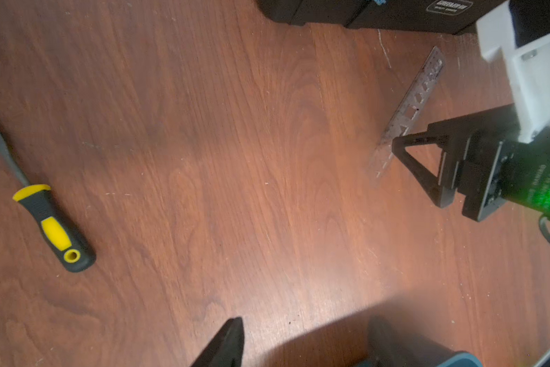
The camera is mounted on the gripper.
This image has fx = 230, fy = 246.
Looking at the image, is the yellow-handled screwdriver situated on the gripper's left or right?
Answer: Left.
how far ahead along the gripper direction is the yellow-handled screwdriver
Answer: 2.5in.
